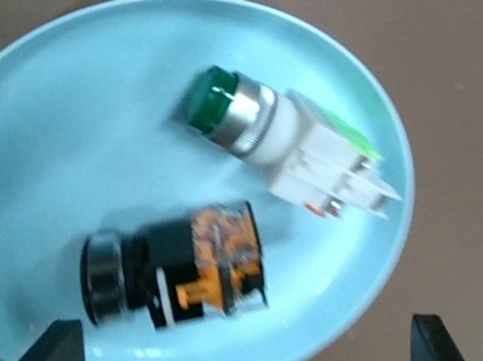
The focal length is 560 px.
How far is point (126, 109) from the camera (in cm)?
20.4
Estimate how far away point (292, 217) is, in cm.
24.2
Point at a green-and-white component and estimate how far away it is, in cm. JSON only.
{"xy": [282, 139], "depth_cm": 19.4}
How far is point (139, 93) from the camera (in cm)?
20.2
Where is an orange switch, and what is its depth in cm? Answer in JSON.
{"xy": [182, 264], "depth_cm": 20.5}
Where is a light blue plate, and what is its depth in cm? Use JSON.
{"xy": [40, 141], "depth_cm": 20.1}
